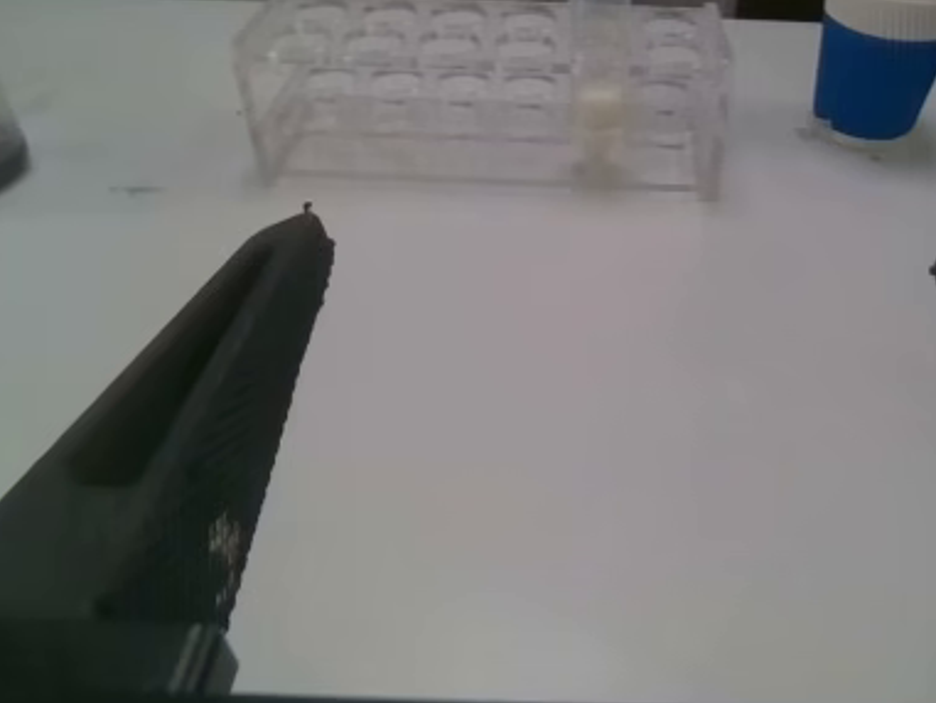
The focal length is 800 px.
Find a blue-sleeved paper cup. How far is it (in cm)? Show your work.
Location: (893, 25)
Opposite edges: (823, 22), (933, 75)
Apparent span = √((933 − 823)² + (75 − 22)²) = 122 px
Real span ≈ 6.5 cm
Distance = focal length × real span ÷ apparent span = 800 × 6.5 ÷ 122 = 42.6 cm
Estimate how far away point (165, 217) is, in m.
0.389
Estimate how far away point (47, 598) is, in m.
0.064
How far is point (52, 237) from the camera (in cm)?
37.5
